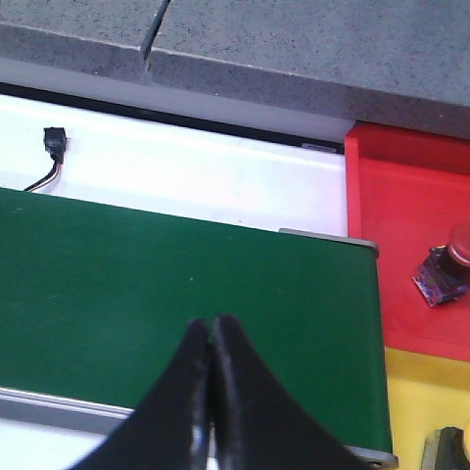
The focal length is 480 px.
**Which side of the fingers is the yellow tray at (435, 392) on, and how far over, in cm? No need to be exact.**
right: 17 cm

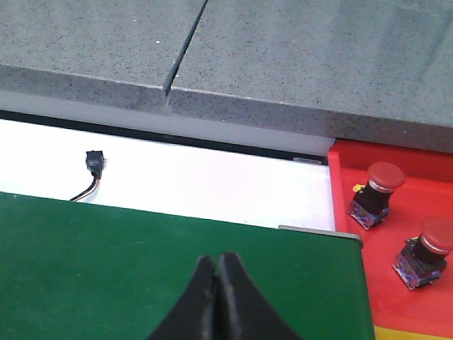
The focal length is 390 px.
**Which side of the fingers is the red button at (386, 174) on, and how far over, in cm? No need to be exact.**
right: 17 cm

